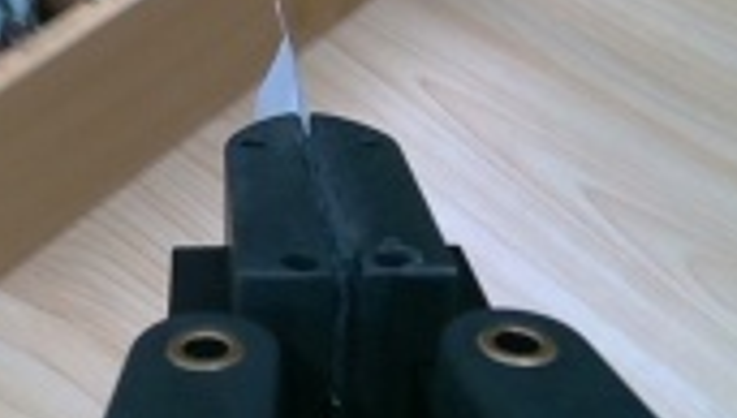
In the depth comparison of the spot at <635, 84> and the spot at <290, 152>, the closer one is the spot at <290, 152>.
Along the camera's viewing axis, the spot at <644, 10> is 38.4 centimetres out.
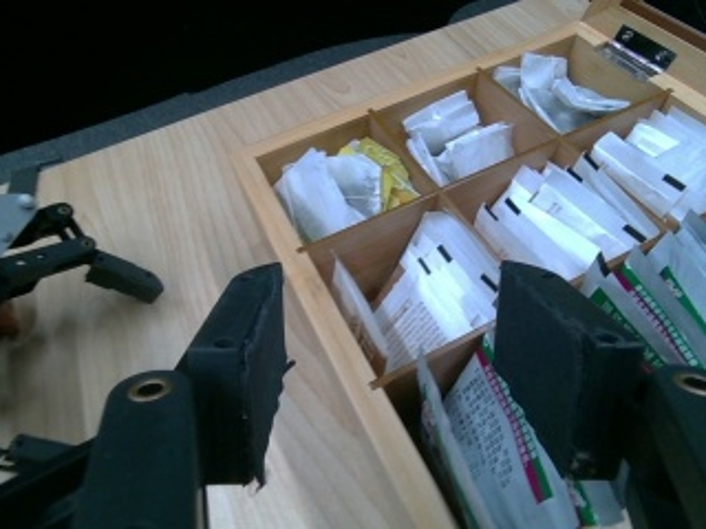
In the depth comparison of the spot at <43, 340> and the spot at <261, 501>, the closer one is the spot at <261, 501>.
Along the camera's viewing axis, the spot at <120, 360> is 27.2 centimetres out.
